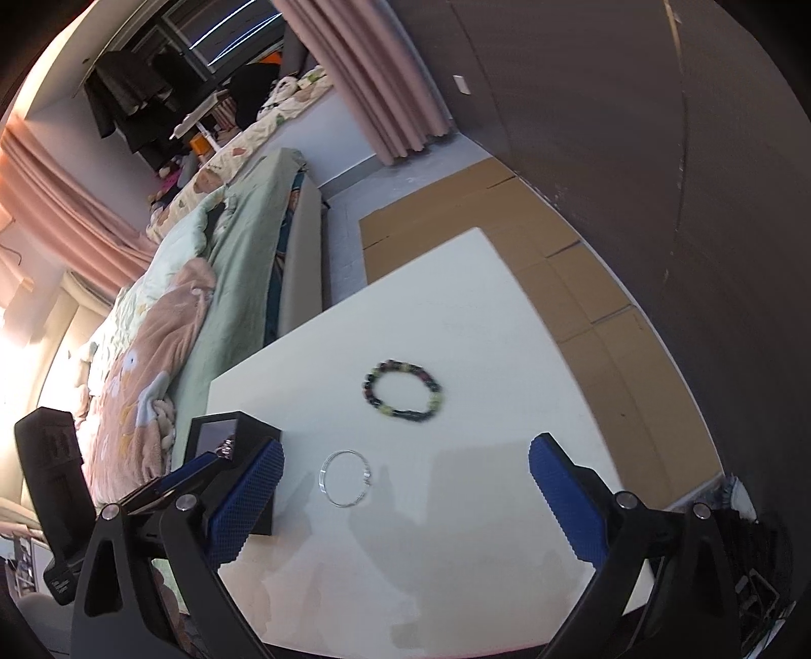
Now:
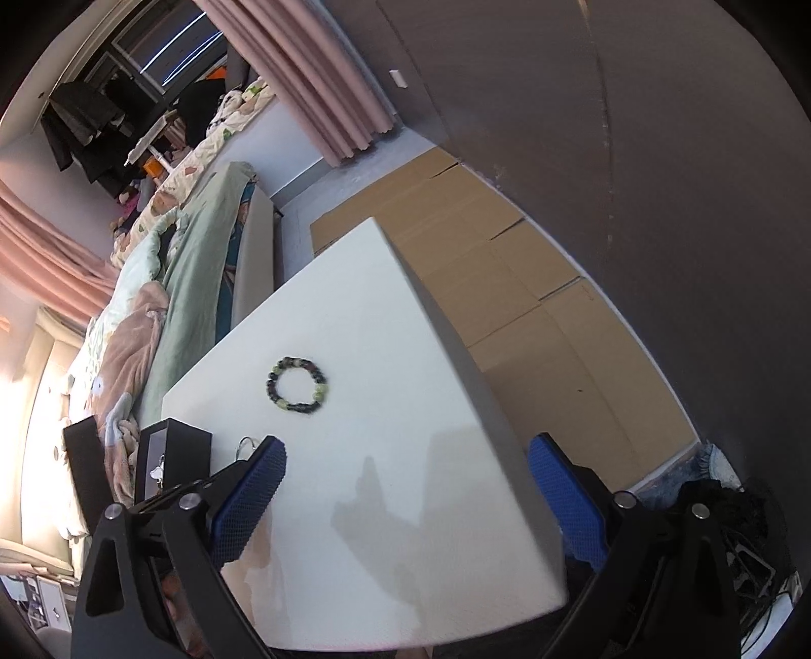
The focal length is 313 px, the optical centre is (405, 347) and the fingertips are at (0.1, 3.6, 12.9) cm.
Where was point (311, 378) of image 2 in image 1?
[424, 385]
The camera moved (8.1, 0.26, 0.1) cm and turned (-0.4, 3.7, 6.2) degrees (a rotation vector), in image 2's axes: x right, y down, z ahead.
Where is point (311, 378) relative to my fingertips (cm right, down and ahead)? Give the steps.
Match in image 1: (424, 385)
Lens distortion: small
Without the rotation = (424, 385) rotated by (0.4, -3.7, -6.2) degrees = (408, 382)
Disparity in x = 408 - 311 = 97 px
Pixels from centre = 408 - 405 = 3 px
Depth = (focal length * move right - pixels from centre * move ahead) / disparity = (313 * 8.1 - 3 * 0.1) / 97 = (2535.3 - 0.3) / 97 = 2535 / 97 = 26.1 cm
Right of the camera: about -8.2 cm
Down from the camera: about 2.7 cm
From the fingertips = (right, down, depth) - fingertips = (-8.2, 2.7, 26.1) - (0.1, 3.6, 12.9) = (-8.3, -0.9, 13.2) cm
Between the fingers? no
